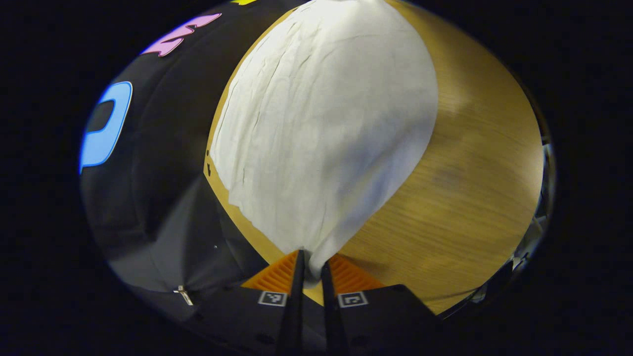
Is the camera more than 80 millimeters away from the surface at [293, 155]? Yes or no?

yes

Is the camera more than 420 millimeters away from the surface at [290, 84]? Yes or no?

no

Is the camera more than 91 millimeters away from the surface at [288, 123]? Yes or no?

yes

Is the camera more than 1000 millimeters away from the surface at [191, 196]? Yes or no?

no

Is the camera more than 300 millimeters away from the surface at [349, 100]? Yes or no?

no

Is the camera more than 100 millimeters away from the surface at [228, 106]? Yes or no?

yes

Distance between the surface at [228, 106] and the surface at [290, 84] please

264 millimeters

